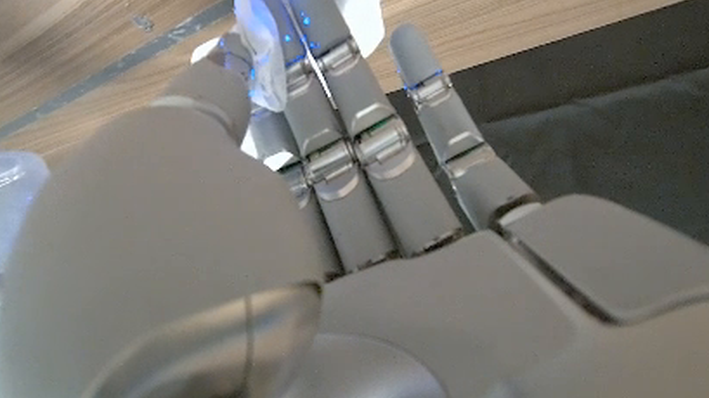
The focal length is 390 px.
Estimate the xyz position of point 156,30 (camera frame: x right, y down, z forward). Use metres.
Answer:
(-0.176, -0.138, 0.321)

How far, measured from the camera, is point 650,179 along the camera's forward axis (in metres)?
0.39

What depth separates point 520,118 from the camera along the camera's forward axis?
444mm

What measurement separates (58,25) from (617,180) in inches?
20.81

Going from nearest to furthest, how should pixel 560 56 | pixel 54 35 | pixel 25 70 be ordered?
pixel 54 35 → pixel 25 70 → pixel 560 56

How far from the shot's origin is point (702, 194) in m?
0.37

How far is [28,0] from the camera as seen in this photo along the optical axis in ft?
0.87

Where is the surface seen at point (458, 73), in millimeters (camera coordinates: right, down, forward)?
(126, -143, 480)

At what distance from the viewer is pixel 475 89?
0.47 m

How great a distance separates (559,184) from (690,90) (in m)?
0.13

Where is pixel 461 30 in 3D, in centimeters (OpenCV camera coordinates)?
(10.7, -15.8, 39.1)

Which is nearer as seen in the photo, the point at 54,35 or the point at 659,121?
the point at 54,35

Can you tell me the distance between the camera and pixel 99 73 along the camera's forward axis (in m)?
0.38

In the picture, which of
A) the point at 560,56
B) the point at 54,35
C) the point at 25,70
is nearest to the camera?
the point at 54,35

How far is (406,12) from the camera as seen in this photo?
352 mm

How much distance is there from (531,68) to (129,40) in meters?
0.42

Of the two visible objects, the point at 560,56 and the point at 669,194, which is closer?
the point at 669,194

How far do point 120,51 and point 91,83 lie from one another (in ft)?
0.29

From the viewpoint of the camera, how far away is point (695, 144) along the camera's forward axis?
376mm

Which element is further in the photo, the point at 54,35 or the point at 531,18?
the point at 531,18

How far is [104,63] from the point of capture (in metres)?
0.36

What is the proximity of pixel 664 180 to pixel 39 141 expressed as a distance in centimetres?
77.9
